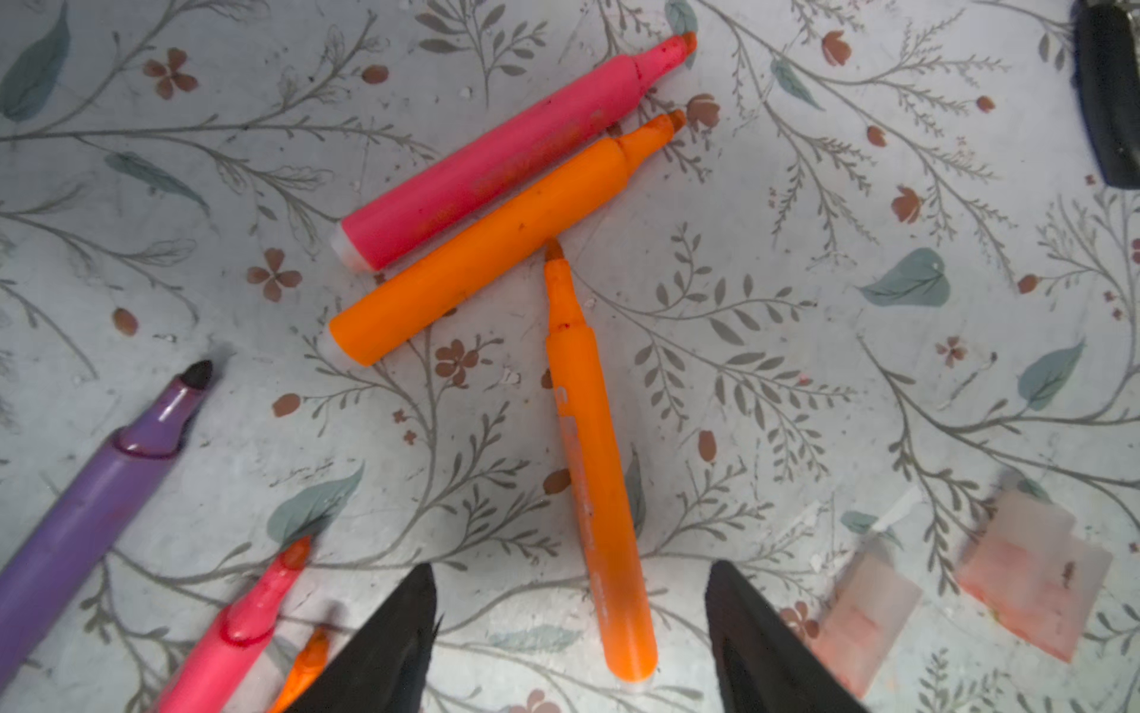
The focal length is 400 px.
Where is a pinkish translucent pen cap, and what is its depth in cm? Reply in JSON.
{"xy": [864, 622], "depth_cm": 12.2}
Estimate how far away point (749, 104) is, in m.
0.134
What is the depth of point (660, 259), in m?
0.130
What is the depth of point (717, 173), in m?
0.132
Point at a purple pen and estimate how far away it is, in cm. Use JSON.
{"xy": [124, 471], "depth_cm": 10.2}
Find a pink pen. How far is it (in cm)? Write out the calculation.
Pixel: (516, 150)
Edges: (340, 257), (696, 43)
Span in pixels = √((696 − 340)² + (257 − 43)²) = 415 px
True span ≈ 12.2 cm
Distance from the camera = focal length × true span / span in pixels = 400 × 12.2 / 415 = 11.8 cm
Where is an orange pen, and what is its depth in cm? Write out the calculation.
Pixel: (572, 345)
Edges: (569, 468), (619, 458)
Span in pixels = √((619 − 569)² + (468 − 458)²) = 51 px
True span ≈ 1.4 cm
Distance from the camera = focal length × true span / span in pixels = 400 × 1.4 / 51 = 11.0 cm
